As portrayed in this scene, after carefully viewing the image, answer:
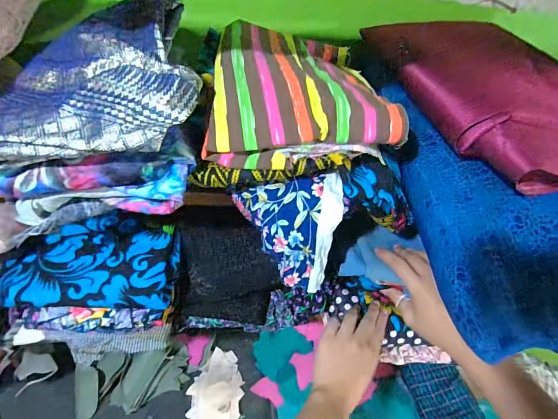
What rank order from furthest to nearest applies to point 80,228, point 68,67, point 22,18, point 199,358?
point 199,358 > point 80,228 > point 22,18 > point 68,67

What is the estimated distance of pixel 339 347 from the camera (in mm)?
408

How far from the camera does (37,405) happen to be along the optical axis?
0.636 metres

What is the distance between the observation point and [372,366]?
402 mm

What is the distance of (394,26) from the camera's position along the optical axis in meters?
0.568

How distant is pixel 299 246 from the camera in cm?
34.0

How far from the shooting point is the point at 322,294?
1.648ft

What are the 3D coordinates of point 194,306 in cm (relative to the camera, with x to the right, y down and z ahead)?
(-12.2, 14.1, 49.0)

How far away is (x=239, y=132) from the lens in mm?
302

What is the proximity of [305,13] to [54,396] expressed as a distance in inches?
33.98

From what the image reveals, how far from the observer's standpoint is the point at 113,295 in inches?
15.92

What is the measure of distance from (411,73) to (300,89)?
0.190 meters

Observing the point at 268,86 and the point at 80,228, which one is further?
the point at 80,228

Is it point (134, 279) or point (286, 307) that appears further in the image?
point (286, 307)

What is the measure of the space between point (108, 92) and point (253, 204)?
0.533 feet

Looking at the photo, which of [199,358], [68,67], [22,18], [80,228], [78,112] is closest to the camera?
[78,112]

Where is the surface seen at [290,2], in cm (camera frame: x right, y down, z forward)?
(2.0, -37.1, 60.4)

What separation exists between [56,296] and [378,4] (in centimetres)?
64.1

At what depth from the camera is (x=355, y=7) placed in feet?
1.908

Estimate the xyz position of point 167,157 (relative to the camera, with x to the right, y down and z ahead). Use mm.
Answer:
(-96, -45, 292)

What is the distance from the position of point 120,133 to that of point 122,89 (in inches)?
2.13

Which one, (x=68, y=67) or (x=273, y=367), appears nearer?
(x=68, y=67)

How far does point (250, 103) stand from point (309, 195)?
0.104 meters
